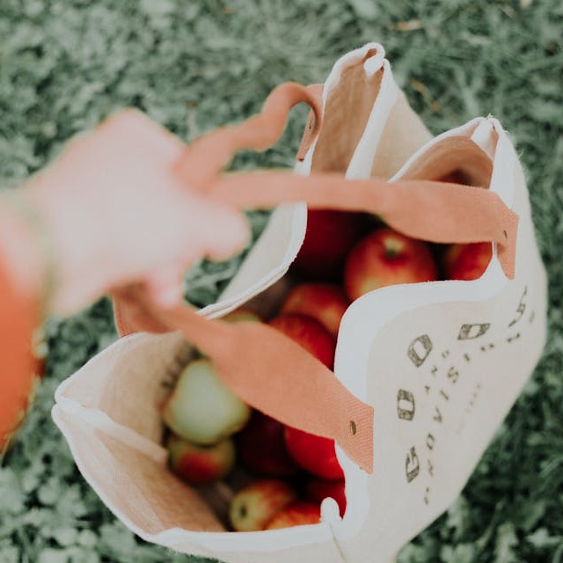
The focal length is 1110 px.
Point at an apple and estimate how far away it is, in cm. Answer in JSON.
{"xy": [387, 262], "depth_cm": 91.4}
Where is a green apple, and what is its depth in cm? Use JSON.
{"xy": [204, 405], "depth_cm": 90.1}
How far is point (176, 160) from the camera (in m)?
0.563
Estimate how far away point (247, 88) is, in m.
1.246
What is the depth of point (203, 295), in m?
1.157
